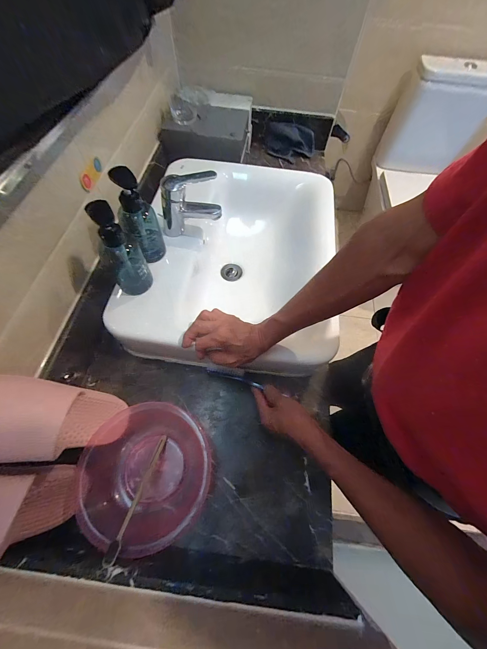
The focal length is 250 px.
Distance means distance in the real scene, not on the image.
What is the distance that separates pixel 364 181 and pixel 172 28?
1113 mm

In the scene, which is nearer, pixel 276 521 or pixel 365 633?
pixel 365 633

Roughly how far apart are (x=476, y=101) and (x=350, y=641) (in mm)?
1492

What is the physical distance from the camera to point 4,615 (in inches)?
9.21

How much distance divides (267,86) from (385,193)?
2.465 feet

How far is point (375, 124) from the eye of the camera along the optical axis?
3.750 feet

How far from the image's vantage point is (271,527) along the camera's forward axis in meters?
0.41

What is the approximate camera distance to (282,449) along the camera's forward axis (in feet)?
1.51

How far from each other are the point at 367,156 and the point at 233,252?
3.622 ft

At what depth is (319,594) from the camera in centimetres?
32.3

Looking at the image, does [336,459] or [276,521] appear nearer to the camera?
[336,459]

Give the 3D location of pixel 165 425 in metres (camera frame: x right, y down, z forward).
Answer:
(-0.145, 0.188, 0.463)

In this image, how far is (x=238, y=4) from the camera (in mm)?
663

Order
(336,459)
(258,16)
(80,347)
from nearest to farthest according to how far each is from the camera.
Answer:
(336,459)
(80,347)
(258,16)

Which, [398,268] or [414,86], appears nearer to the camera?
[398,268]

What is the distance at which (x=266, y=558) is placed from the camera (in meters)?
0.39

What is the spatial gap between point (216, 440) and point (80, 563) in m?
0.23

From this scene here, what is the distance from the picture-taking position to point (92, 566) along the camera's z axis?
31.4cm

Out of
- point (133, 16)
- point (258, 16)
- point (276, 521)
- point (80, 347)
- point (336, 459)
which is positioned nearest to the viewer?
point (336, 459)

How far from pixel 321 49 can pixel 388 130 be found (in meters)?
0.72

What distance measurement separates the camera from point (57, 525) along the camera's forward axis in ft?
1.20

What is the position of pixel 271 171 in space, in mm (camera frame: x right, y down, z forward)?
(74, -405, 659)

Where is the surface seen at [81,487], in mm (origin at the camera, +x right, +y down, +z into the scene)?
(-246, 247, 377)
